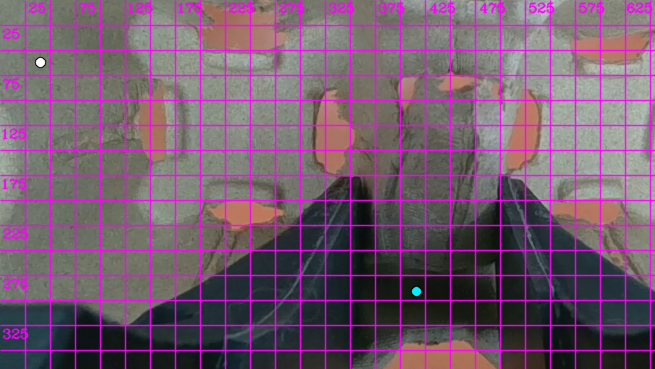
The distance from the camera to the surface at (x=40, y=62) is 14.3cm.
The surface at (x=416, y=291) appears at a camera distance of 13.4cm.
